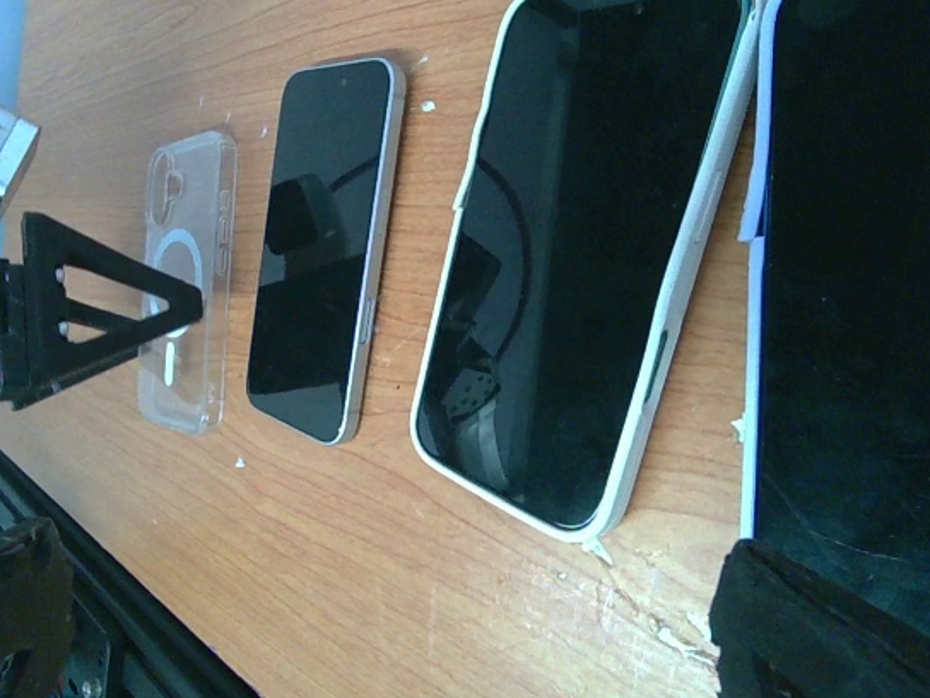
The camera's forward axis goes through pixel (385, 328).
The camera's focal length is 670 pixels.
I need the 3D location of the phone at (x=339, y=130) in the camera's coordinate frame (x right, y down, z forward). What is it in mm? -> (-18, -77, 259)
